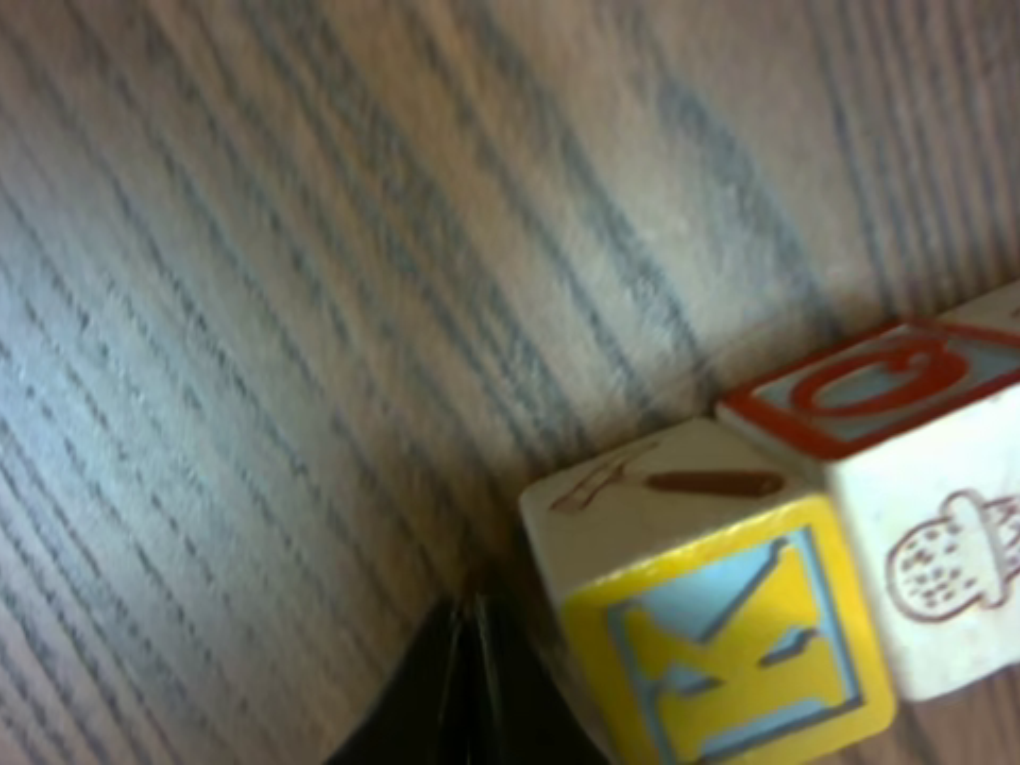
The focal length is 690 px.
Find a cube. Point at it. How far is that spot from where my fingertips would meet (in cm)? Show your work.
Where the fingertips would meet: pixel (464, 632), depth ~ 9.5 cm
Cube: pixel (691, 551), depth ~ 7.0 cm
Ahead = object depth - fingertip depth = 7.0 - 9.5 = -2.5 cm
Right of the fingertips ~ 2.3 cm
Down from the fingertips ~ -1.7 cm
Straight-line distance = sqrt(ahead**2 + right**2 + down**2) = sqrt((-2.5)**2 + 2.3**2 + (-1.7)**2) = 3.8 cm
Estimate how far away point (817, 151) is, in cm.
9.1
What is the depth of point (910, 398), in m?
0.07
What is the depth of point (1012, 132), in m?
0.09
